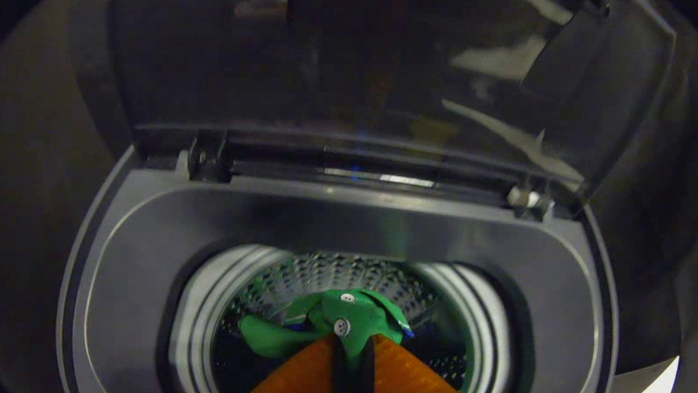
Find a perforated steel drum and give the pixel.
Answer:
(351, 276)

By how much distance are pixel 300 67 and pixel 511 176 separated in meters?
0.15

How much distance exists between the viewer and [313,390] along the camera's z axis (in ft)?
0.26

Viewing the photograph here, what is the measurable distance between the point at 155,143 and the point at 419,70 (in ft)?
0.60

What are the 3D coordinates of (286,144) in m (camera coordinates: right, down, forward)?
(-0.037, -0.036, 0.167)

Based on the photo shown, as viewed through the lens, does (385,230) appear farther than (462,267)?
No

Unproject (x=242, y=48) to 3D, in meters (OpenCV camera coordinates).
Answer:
(-0.057, -0.093, 0.128)

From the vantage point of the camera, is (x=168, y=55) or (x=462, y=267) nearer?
(x=168, y=55)

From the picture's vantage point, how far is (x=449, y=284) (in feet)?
0.61

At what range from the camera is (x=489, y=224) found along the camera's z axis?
154 millimetres

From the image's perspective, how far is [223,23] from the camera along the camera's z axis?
0.376 ft

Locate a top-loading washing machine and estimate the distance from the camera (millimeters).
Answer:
(141, 281), 133 millimeters

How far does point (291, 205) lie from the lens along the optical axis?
153 millimetres

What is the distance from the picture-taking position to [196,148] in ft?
0.49

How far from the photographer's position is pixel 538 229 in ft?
0.49

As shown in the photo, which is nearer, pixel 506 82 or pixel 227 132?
pixel 506 82

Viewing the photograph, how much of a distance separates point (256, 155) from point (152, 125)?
88 millimetres

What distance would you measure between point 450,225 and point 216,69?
17.1 centimetres

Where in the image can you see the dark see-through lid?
(368,44)

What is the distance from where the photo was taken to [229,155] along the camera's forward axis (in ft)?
0.52
